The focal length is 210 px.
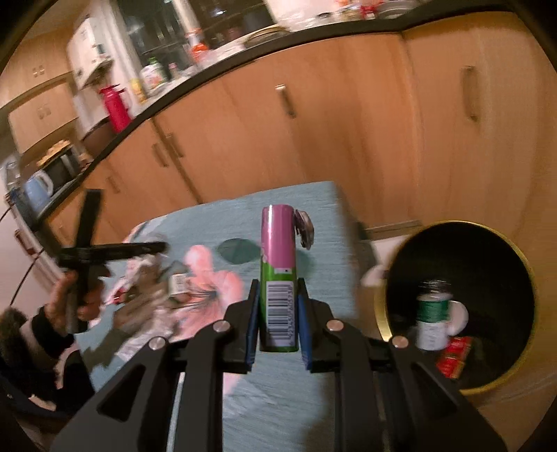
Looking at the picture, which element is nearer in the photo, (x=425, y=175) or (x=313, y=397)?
(x=313, y=397)

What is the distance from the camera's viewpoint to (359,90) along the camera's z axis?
469mm

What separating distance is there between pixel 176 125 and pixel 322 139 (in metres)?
0.497

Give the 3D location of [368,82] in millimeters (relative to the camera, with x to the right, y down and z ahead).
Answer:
(245, -409, 448)

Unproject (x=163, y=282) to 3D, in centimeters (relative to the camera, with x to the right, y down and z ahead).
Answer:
(-18.6, 8.3, 30.1)

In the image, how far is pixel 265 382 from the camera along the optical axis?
16.2 centimetres

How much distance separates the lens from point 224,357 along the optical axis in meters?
0.062

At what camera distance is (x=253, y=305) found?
0.089 metres

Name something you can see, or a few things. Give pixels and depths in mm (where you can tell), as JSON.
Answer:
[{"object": "green-labelled bottle", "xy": [432, 316], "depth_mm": 269}, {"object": "small box", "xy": [179, 283], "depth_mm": 285}, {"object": "red packet", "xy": [454, 356]}]

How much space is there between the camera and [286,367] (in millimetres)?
169

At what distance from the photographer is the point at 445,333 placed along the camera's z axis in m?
0.259

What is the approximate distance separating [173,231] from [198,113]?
0.403 meters

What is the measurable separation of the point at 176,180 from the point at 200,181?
10.5 centimetres

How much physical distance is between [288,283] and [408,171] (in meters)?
0.699

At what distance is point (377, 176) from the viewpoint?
642mm

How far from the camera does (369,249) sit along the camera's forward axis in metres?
0.471

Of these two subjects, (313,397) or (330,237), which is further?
(330,237)

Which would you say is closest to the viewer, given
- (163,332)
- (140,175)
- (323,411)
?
(323,411)
